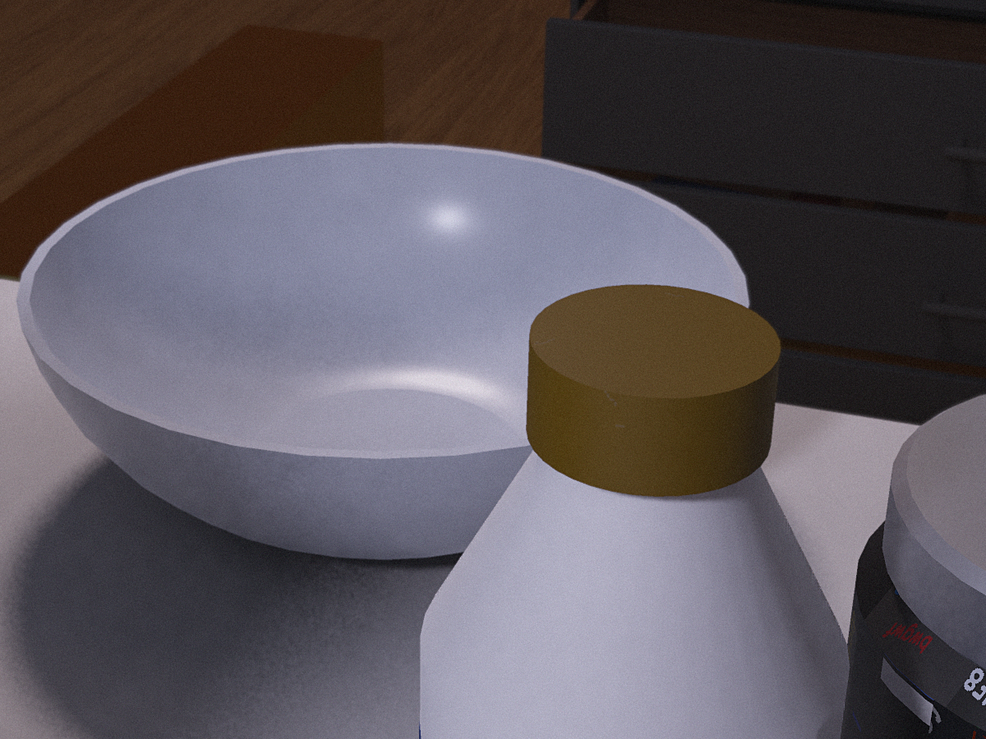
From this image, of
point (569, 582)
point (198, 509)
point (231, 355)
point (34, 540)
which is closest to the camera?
point (569, 582)

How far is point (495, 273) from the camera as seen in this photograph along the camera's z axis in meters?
0.53

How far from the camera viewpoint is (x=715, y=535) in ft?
0.74

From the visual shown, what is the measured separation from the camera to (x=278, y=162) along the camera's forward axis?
1.723 ft

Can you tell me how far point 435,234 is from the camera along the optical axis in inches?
21.01

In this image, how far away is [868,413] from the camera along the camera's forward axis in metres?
1.61

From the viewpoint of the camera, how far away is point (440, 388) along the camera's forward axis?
51.2 centimetres

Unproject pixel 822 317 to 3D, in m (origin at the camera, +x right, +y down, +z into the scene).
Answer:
(0.272, -0.043, 1.589)

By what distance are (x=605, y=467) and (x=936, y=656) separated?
0.07 m

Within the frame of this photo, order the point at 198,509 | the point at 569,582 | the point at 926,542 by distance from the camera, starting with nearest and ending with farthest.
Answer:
the point at 569,582, the point at 926,542, the point at 198,509

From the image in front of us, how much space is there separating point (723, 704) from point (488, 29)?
3019 mm

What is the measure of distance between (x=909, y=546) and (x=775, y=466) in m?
0.22

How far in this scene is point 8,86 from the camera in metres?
2.89

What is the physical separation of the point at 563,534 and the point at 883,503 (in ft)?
0.85

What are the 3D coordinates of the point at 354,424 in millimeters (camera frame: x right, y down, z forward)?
(-36, 14, 494)

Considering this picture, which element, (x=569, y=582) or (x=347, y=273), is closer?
(x=569, y=582)

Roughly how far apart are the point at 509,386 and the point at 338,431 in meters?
0.05

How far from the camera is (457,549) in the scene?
16.59 inches

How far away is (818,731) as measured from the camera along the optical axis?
23.5 cm

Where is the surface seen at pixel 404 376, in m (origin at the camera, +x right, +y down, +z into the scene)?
(-0.024, 0.002, 0.516)

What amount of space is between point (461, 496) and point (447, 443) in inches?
3.71

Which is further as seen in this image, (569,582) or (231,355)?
(231,355)

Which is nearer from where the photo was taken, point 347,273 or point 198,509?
point 198,509
